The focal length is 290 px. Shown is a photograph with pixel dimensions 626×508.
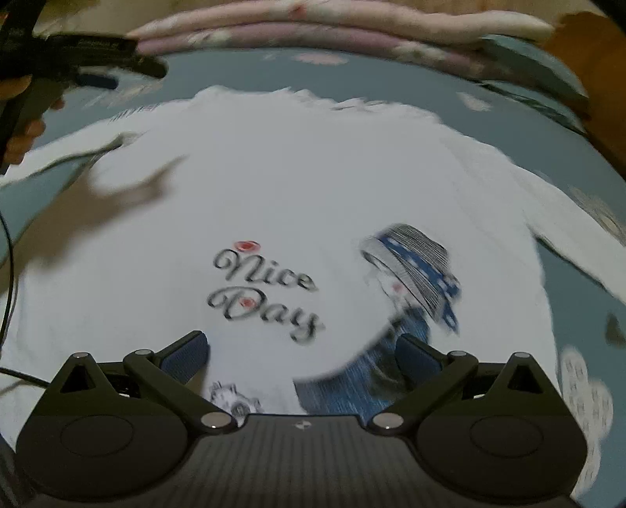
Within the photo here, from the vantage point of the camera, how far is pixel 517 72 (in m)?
0.593

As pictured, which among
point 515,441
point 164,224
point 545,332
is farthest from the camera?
point 164,224

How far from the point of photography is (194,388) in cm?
13.1

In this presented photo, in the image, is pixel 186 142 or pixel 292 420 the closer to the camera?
pixel 292 420

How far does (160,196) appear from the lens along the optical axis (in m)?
0.224

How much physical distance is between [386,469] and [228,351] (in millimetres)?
115

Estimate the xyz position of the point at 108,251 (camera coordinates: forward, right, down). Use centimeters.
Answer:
(18.5, -14.8, -1.3)

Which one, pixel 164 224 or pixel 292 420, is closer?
pixel 292 420

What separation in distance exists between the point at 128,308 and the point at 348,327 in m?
0.134

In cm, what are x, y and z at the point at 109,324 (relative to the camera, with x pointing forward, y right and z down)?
(15.0, -12.1, 3.5)

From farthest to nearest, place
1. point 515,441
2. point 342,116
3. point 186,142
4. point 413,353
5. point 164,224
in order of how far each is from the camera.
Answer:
point 342,116, point 186,142, point 164,224, point 413,353, point 515,441

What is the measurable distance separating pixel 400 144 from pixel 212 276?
0.247 m

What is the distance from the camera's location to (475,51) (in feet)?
2.083

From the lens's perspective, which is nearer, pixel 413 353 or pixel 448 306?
pixel 413 353

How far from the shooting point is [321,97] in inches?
15.39

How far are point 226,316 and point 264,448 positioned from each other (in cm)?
11.3

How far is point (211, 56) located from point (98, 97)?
38.1 cm

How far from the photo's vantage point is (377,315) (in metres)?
0.160

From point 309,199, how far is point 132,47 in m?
0.189

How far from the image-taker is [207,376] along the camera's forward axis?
13.6cm

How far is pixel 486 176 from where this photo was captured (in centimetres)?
25.8

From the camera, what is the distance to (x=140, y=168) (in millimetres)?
256

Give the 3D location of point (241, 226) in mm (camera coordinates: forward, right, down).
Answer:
(201, -44, -29)
